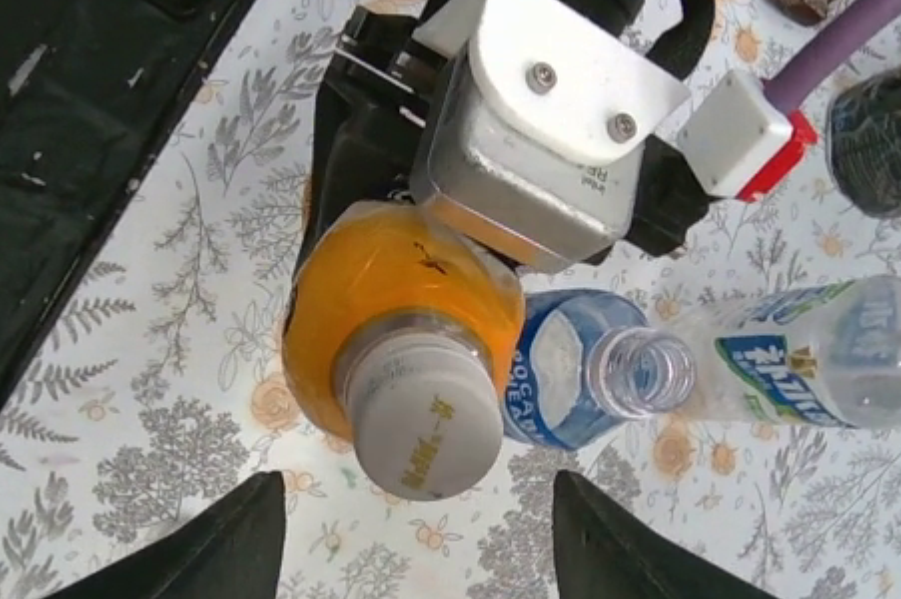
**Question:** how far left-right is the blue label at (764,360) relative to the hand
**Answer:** Right 171 millimeters.

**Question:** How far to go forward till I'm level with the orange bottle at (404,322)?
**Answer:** ~36 millimeters.

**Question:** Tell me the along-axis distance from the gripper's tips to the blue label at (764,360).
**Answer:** ~183 millimeters.

